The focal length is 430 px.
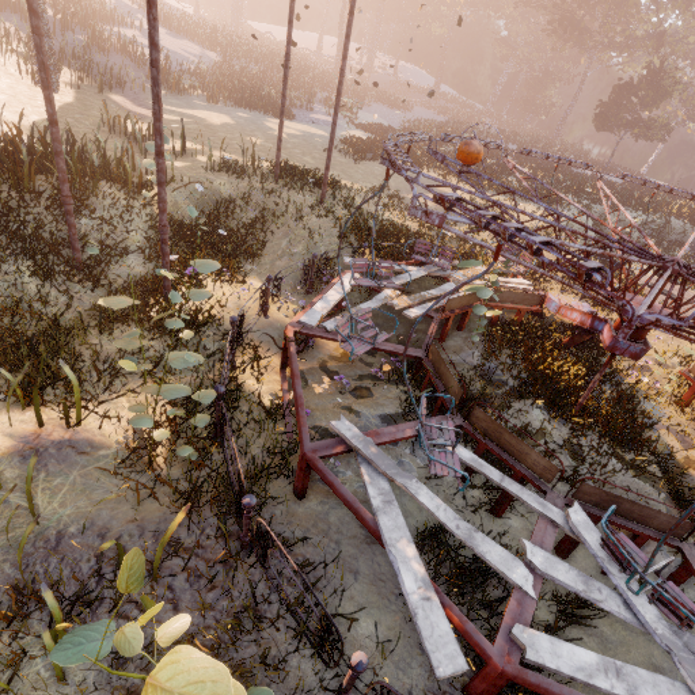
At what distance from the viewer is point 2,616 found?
13.4ft

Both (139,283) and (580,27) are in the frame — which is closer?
(139,283)

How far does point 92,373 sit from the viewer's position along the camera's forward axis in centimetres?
749

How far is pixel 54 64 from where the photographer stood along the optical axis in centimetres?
1847

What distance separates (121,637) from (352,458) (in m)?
5.03

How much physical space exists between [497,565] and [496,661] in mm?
993

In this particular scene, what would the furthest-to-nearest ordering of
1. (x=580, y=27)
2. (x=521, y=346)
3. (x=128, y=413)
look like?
1. (x=580, y=27)
2. (x=521, y=346)
3. (x=128, y=413)

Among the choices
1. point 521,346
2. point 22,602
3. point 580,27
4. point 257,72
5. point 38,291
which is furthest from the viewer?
point 580,27

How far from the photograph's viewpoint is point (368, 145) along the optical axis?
951 inches

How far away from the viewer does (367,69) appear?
6369 centimetres

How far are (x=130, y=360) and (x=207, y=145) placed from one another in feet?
53.0

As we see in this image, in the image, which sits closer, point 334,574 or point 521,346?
point 334,574

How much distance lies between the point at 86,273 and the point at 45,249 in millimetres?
1038

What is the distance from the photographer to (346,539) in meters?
5.67

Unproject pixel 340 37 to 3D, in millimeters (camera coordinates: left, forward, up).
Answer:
(779, 54391, 36870)

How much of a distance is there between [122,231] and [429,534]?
10.1 meters

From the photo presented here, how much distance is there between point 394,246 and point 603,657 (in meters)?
11.4

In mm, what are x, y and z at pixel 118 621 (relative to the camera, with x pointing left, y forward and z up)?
(2379, 4446, -2861)

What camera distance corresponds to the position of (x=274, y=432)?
24.0ft

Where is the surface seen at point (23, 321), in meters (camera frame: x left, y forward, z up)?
(6.13, 8.52, 0.47)

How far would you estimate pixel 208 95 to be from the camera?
87.2 feet

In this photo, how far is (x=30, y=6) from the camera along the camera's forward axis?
7.46 meters

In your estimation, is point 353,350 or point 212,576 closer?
point 212,576
